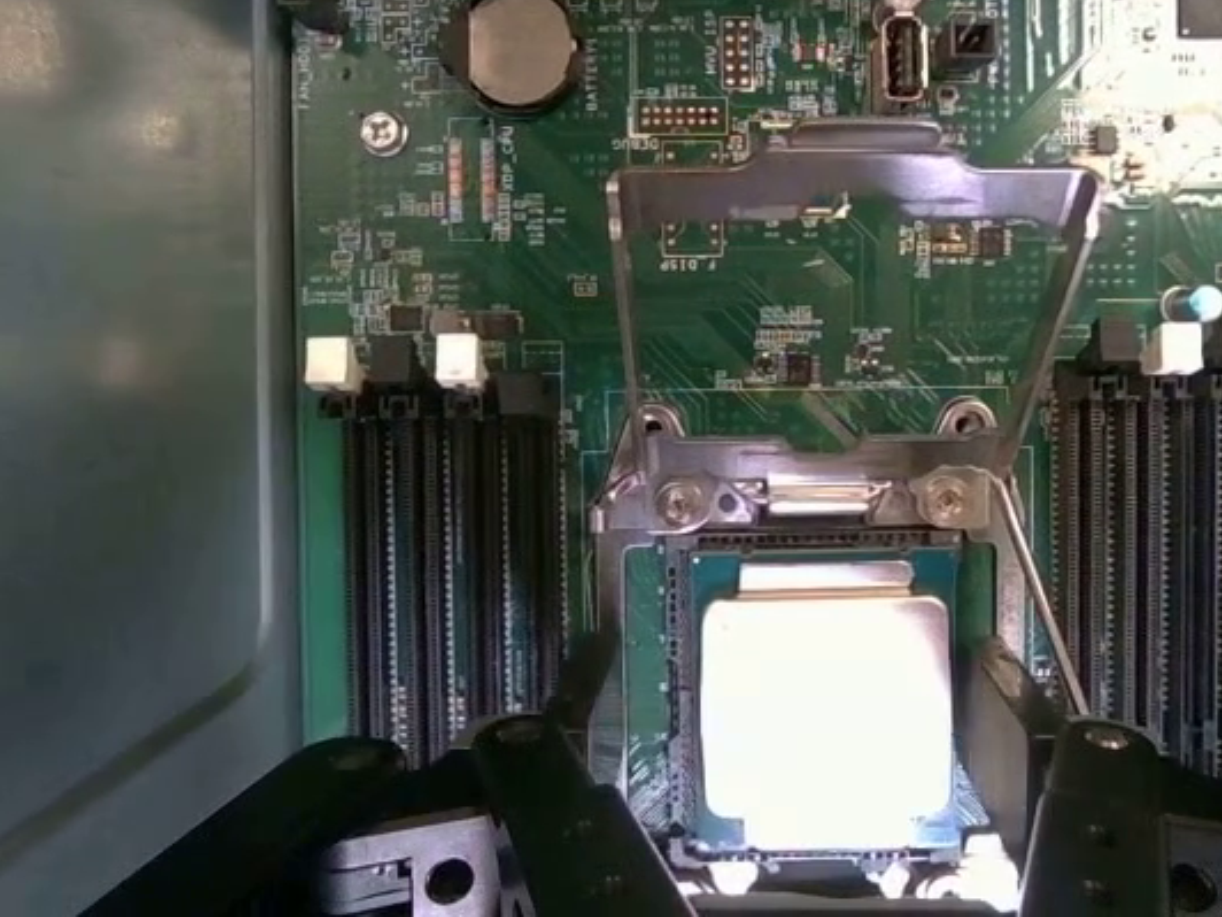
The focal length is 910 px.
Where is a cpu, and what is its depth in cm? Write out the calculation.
Pixel: (828, 722)
Opposite edges: (825, 561), (825, 853)
Apparent size = 853 − 561 = 292 px
Actual size ≈ 5.1 cm
Depth = focal length × actual size / apparent size = 910 × 5.1 / 292 = 15.9 cm
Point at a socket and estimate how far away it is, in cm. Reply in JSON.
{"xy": [683, 669], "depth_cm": 15.7}
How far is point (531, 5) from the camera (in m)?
0.154
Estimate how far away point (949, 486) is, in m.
0.155
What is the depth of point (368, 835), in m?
0.088
